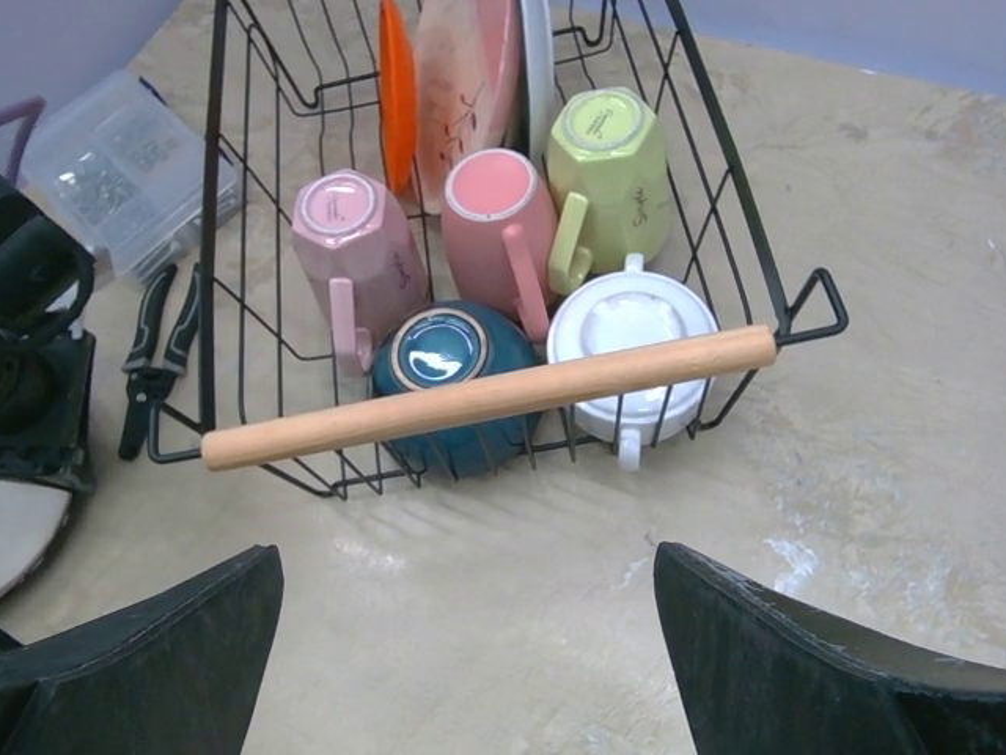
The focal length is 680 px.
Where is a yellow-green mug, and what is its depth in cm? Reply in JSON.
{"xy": [607, 140], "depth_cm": 41.0}
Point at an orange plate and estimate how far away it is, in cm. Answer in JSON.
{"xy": [395, 43], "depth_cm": 48.4}
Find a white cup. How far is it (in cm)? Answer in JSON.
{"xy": [631, 310], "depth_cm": 42.9}
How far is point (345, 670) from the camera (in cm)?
44.4
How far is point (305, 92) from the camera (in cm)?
66.2
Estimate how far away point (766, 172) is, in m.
0.545
